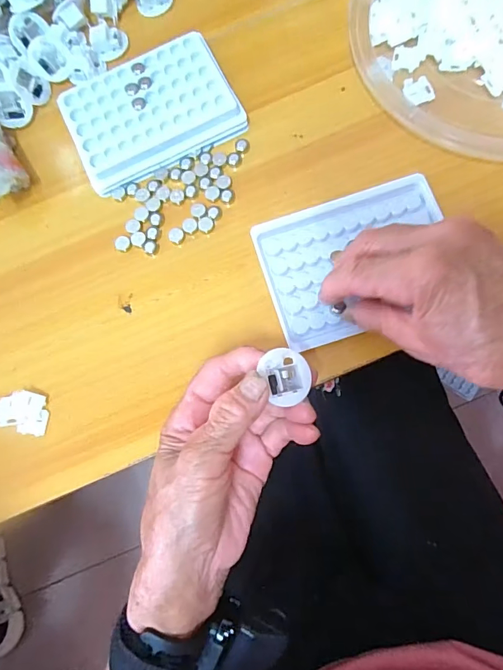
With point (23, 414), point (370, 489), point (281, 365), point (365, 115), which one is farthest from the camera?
point (370, 489)

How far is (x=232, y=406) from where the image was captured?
0.749ft

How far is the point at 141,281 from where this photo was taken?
314 mm

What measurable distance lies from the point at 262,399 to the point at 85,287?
0.557 feet

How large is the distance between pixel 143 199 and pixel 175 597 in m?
0.263

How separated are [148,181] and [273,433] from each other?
0.686 ft

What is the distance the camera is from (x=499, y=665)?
277 mm

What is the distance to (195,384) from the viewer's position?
25.5 cm

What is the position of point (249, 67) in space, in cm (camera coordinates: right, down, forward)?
(-0.2, -20.9, 33.3)

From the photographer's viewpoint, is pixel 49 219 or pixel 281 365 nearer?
pixel 281 365

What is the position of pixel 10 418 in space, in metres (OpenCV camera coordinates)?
(-0.165, 0.057, 0.292)

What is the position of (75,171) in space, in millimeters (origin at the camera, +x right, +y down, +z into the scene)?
(-140, -130, 339)

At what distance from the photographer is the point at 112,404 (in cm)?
29.5

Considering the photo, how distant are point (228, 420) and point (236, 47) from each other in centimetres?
29.4

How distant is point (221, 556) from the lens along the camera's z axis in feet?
0.764

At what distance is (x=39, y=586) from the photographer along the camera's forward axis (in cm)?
74.7

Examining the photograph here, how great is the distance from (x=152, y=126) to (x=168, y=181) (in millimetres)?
41

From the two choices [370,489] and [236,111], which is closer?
[236,111]

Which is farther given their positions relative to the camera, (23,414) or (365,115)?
(365,115)

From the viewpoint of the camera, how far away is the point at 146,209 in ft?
1.052

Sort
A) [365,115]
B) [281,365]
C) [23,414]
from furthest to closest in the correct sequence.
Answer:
1. [365,115]
2. [23,414]
3. [281,365]

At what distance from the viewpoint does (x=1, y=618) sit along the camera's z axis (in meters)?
0.662

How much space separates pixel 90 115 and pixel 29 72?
0.067 meters
